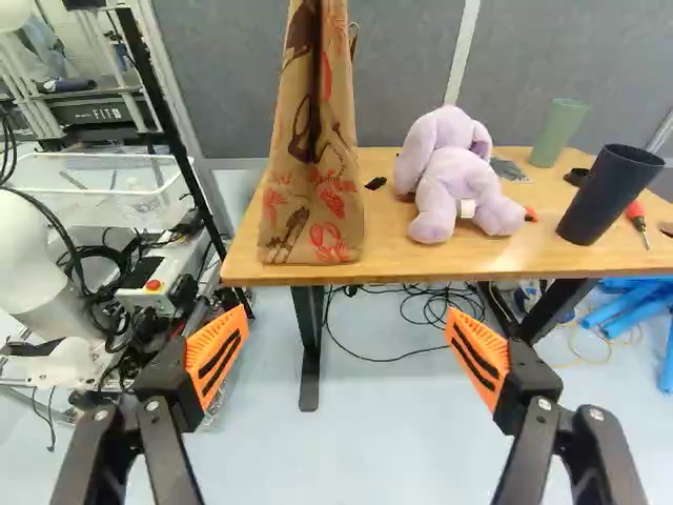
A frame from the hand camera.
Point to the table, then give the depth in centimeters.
x=390, y=269, 43.0 cm
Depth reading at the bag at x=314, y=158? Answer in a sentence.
The bag at x=314, y=158 is at a depth of 32.9 cm.
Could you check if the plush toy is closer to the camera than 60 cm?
Yes
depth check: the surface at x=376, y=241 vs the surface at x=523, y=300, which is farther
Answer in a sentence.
Depth comparison of the surface at x=376, y=241 and the surface at x=523, y=300: the farther is the surface at x=523, y=300.
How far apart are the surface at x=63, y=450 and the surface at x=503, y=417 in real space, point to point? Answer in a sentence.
A straight line from the surface at x=63, y=450 to the surface at x=503, y=417 would be 131.0 cm long.
